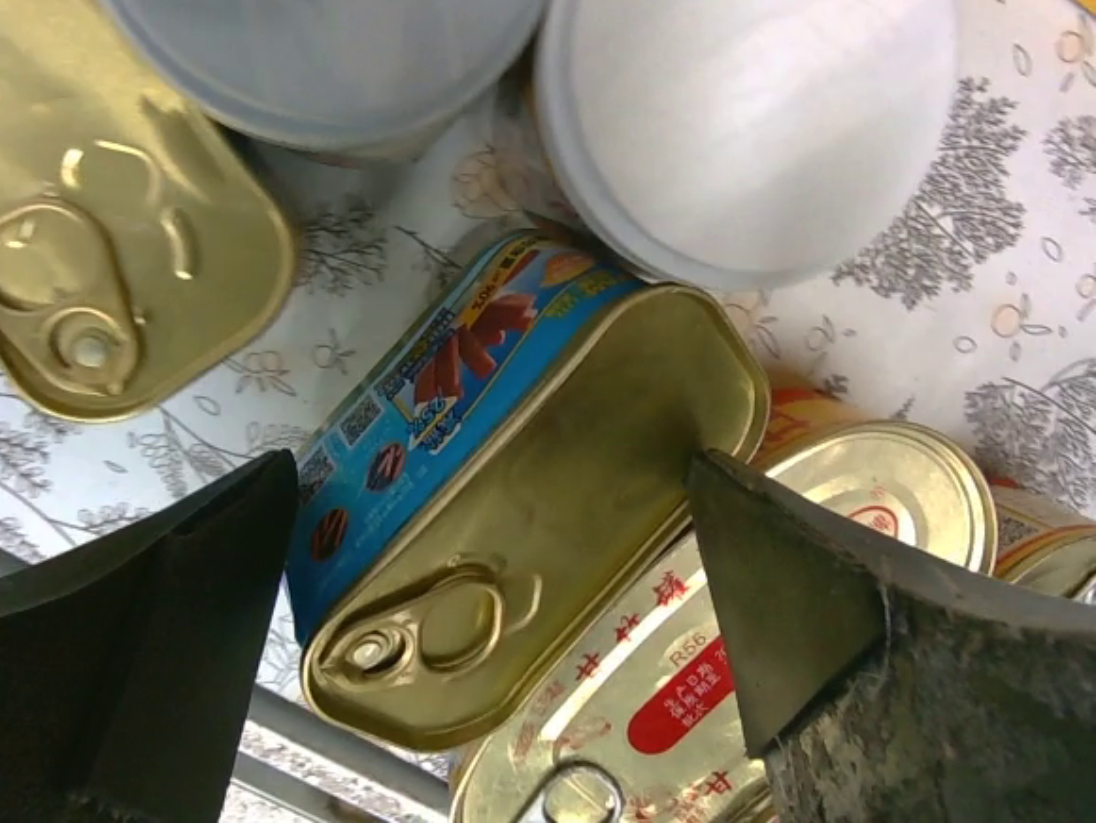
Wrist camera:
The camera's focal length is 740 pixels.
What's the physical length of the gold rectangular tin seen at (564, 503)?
10 cm
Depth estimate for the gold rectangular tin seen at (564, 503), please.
14 cm
